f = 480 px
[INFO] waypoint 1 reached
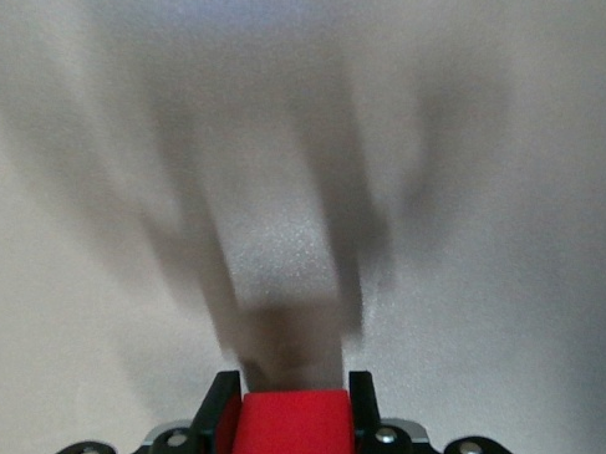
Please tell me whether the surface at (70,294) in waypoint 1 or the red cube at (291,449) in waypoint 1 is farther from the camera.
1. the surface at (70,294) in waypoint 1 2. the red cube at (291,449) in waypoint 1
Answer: 1.
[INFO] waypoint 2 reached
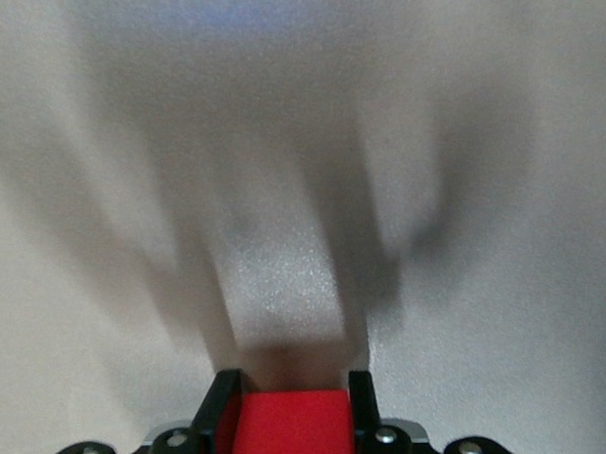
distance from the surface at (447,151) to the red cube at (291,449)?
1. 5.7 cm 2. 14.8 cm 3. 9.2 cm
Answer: 3.
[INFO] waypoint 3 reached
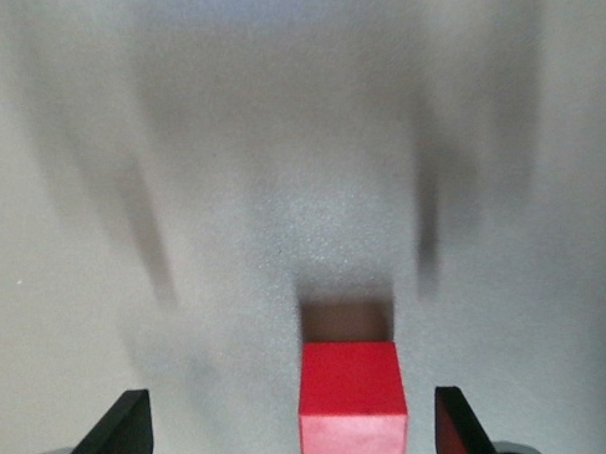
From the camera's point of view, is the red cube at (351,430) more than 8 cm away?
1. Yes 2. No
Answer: 1.
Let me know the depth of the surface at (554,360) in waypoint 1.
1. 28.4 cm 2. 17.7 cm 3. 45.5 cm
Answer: 2.
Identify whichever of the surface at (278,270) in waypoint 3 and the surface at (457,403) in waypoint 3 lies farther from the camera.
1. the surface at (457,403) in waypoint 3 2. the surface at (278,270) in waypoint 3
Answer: 2.
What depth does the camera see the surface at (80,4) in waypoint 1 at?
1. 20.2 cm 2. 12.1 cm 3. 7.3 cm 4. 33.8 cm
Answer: 2.
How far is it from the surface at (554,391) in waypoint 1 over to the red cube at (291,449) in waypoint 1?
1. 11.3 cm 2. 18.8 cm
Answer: 1.
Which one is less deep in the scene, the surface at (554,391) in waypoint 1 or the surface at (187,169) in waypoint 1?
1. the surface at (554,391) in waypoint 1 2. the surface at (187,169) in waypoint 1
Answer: 2.
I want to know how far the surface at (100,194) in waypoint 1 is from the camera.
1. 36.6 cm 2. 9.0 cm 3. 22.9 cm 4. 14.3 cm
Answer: 4.
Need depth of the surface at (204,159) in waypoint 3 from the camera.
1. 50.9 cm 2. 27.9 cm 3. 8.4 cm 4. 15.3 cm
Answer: 4.
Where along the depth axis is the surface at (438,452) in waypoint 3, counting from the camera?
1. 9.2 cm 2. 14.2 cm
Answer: 2.
